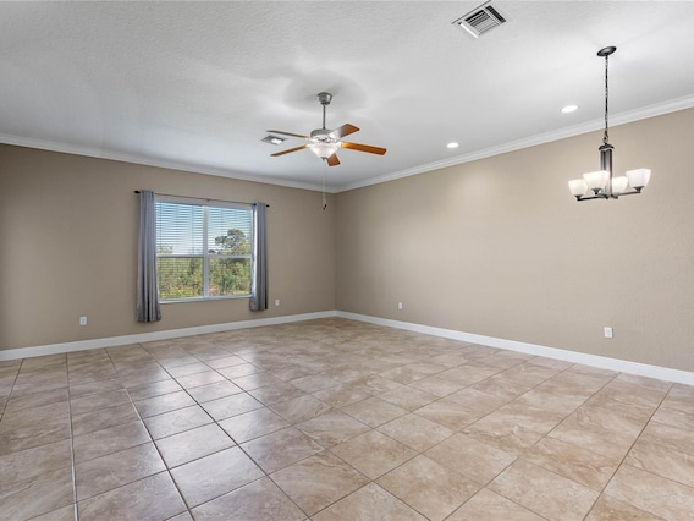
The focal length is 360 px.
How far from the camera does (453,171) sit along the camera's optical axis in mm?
5890

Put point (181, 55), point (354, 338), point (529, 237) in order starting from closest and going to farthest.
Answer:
point (181, 55)
point (529, 237)
point (354, 338)

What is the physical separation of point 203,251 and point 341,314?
326 cm

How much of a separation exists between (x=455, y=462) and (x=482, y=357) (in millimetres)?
2658

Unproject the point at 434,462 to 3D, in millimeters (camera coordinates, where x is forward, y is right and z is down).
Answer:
(2354, 569, 1320)

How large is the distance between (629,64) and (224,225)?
5.99 meters

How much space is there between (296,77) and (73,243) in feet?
13.9

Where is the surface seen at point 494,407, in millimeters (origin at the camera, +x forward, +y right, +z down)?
(3211, 1307, 1309)

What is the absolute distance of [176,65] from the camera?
9.78ft

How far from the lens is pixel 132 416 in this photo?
3.04 m

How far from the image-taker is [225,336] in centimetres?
608

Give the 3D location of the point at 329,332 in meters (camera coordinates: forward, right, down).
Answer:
(6.47, -0.32, 1.29)

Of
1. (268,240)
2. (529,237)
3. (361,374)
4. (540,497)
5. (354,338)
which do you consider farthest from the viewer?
(268,240)

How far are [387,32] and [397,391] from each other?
3.12 m

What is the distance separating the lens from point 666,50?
2.87 metres

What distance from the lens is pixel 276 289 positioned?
729 cm

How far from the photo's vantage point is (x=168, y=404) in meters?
3.29

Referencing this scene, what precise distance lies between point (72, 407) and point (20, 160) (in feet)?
11.9

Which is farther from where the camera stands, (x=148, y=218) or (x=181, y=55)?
(x=148, y=218)

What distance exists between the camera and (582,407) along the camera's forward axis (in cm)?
321

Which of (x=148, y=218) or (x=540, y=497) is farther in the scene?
(x=148, y=218)

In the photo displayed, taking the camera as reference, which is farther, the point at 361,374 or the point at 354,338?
the point at 354,338

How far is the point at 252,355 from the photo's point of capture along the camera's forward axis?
16.2ft
